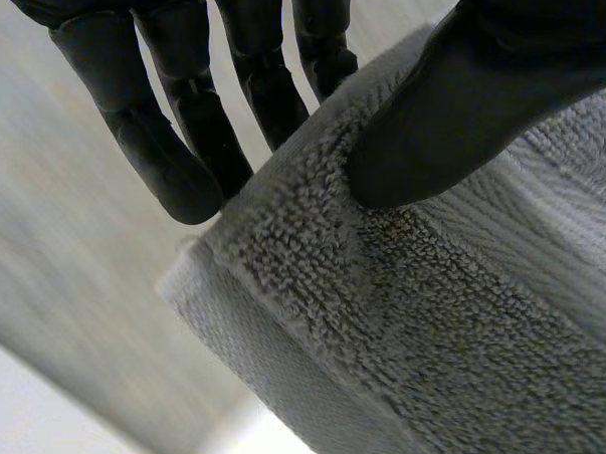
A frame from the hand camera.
dist the surface at (50,320) to the surface at (124,273)? Report lengths in centimetres. Roughly is fine.
10
How far apart, point to point, are the surface at (71,434) and the surface at (117,265)? Report lengths in centimetres. Roughly is fine.
20
Would you say the surface at (117,265) lies more than 90 centimetres from where the camera is?
no
Estimate how far the surface at (54,189) lies from the surface at (42,178) in the physical scene. Report lengths in centimetres. Roughly is fine.
2
Camera-to-surface at (42,178) range? Report lengths in centimetres. Roughly is fine.
46
When you look at this photo, can you tell me which of the two, the surface at (413,20) or the surface at (71,434), is positioned farther away from the camera that took it?
surface at (413,20)
Tell me how far into the scene the surface at (54,189) sits, measured from the camera. Report lengths in centimetres. Roughly is fine.
46
